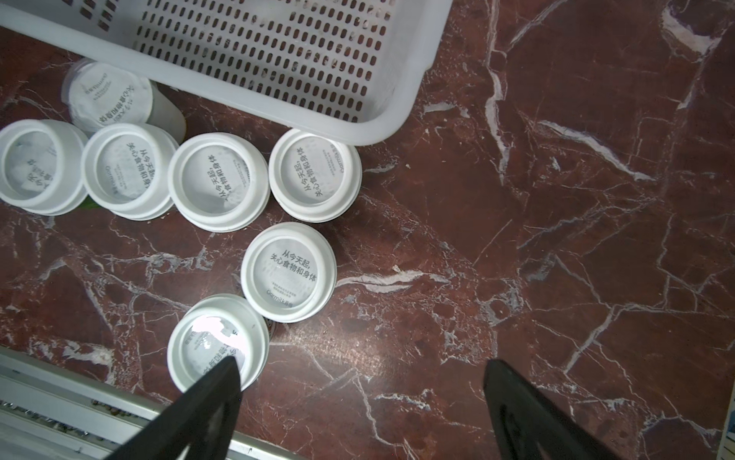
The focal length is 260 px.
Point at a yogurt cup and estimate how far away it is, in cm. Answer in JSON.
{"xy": [315, 166], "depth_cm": 20.5}
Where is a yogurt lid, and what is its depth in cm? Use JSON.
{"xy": [289, 262], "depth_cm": 20.1}
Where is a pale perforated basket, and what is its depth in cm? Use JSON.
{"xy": [322, 66], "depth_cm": 27.1}
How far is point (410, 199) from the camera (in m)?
0.271
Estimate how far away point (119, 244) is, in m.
0.273
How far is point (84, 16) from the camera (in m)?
0.244
